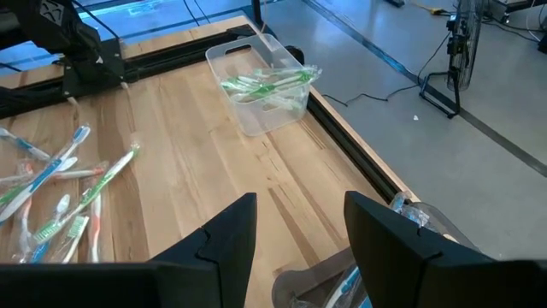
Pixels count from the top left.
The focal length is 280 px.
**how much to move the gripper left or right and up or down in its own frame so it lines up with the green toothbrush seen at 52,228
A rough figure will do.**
left by 32cm; down by 17cm

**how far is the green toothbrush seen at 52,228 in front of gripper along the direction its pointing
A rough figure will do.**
approx. 21cm

